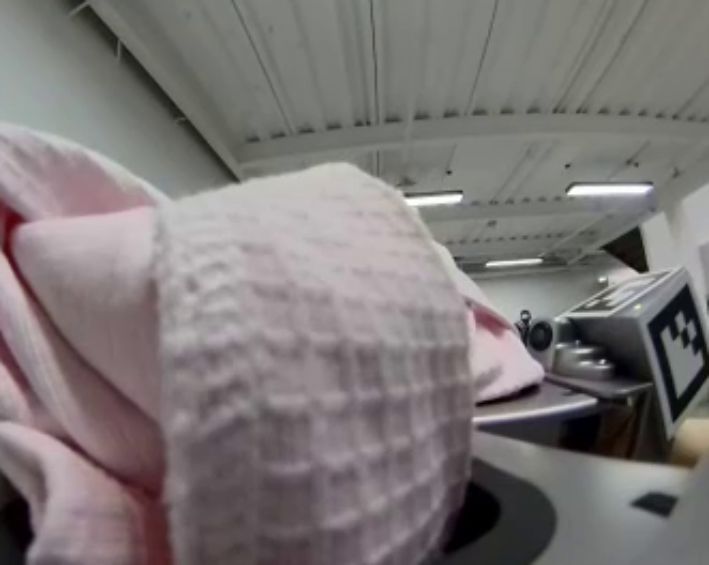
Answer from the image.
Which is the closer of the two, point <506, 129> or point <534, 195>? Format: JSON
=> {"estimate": "point <506, 129>"}
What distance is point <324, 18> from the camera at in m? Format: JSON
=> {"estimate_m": 1.49}
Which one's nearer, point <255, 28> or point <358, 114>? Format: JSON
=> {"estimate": "point <255, 28>"}
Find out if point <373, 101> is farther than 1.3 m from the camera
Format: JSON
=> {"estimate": true}
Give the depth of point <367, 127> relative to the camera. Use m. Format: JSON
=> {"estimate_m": 2.44}
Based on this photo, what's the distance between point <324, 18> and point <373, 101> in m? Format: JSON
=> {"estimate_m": 0.78}
